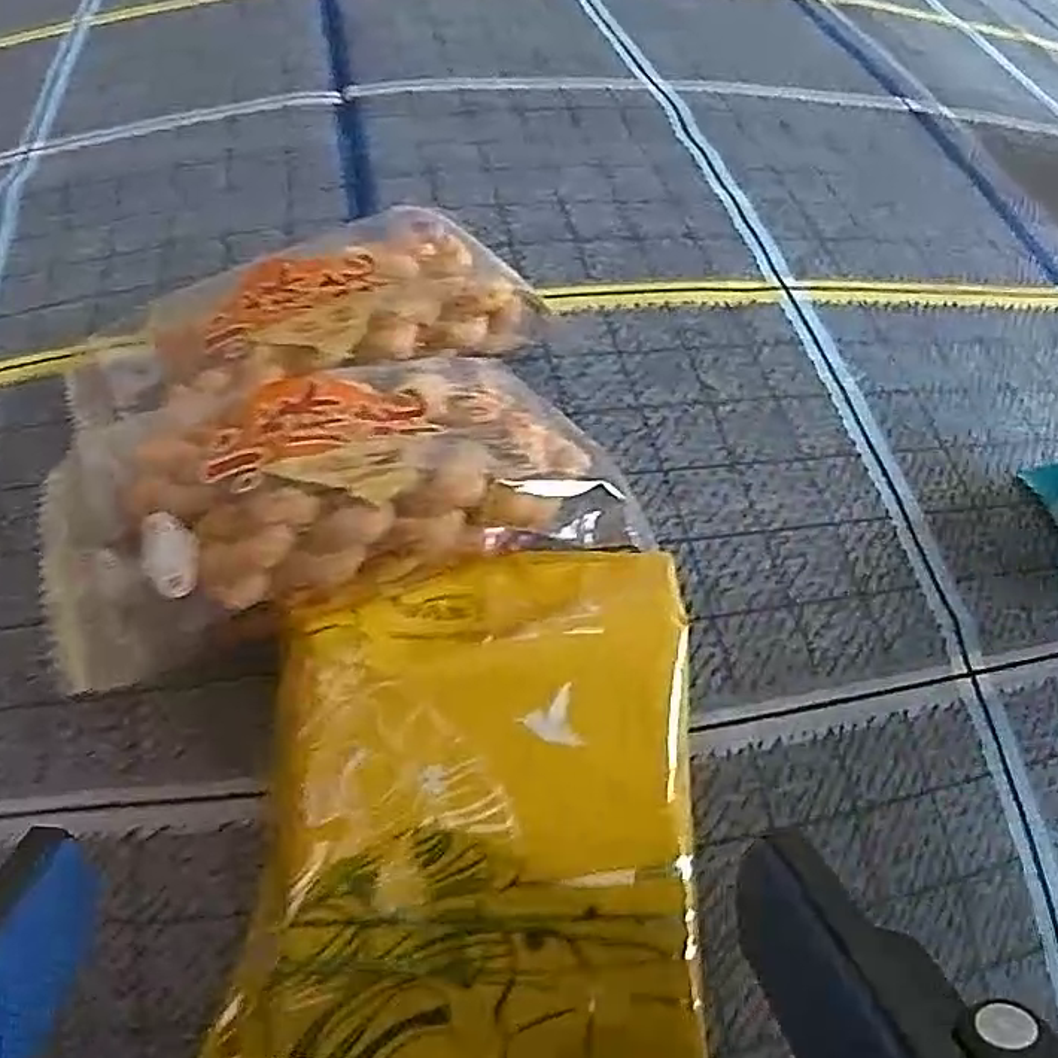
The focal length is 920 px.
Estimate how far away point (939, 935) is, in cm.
12.9
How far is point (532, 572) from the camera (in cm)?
14.8
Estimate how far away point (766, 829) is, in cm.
14.1
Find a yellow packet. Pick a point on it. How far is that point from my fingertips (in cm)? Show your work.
Where the fingertips would meet: at (415, 829), depth ≈ 13.1 cm
Yellow packet: at (474, 912), depth ≈ 12.2 cm
Forward = object depth − fingertip depth = 12.2 − 13.1 = -0.9 cm
Right of the fingertips ≈ 0.8 cm
Down from the fingertips ≈ 1.0 cm
Distance = √(forward² + right² + down²) = √((-0.9)² + 0.8² + 1.0²) = 1.6 cm
